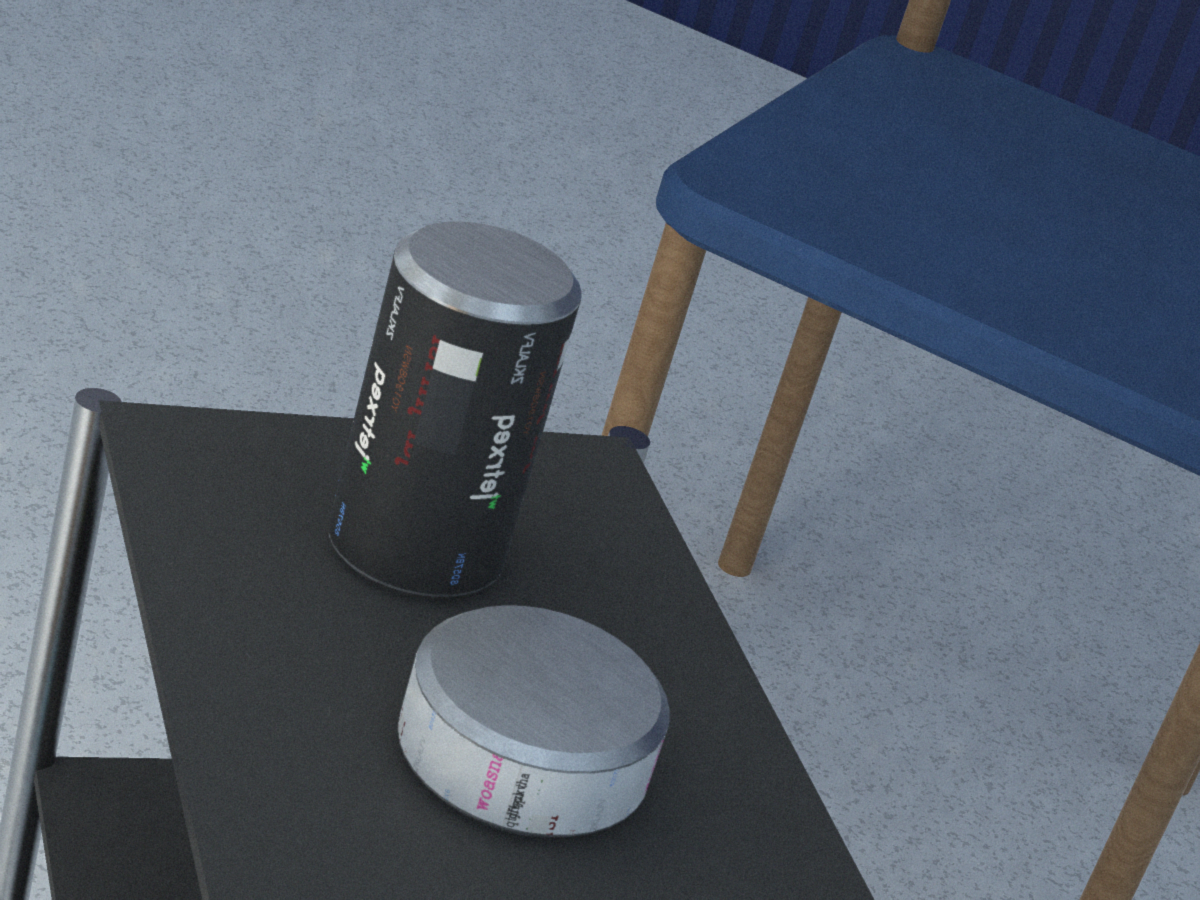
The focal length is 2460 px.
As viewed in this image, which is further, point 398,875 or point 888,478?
point 888,478

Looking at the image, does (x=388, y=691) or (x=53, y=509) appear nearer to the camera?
(x=388, y=691)

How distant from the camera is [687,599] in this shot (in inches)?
36.39

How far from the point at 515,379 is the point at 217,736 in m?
0.156

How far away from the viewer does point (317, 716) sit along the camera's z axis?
0.807m

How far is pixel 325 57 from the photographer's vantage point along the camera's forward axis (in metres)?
2.652

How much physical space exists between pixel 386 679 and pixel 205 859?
11.8 centimetres

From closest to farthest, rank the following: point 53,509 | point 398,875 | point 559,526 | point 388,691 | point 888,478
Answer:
1. point 398,875
2. point 388,691
3. point 559,526
4. point 53,509
5. point 888,478

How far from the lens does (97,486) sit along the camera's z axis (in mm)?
948

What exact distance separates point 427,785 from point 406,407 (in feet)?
0.442

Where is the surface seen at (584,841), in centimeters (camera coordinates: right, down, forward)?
(-0.5, 12.5, 78.7)

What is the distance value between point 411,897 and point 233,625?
0.138 m

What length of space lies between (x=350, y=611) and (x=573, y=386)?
1.314m

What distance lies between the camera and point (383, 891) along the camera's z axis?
0.743 m

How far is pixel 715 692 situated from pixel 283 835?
188mm

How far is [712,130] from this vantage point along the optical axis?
276.0cm

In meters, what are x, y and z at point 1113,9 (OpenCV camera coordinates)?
(0.581, -0.498, 2.785)

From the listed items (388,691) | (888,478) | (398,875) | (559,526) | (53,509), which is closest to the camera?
(398,875)

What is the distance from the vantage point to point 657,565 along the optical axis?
93.9 cm

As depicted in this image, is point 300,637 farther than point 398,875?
Yes

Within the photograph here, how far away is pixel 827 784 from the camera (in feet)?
5.784

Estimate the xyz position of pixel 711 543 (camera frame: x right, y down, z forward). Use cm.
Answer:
(9.1, 7.6, 200.4)

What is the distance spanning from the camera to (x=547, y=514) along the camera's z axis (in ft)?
3.117
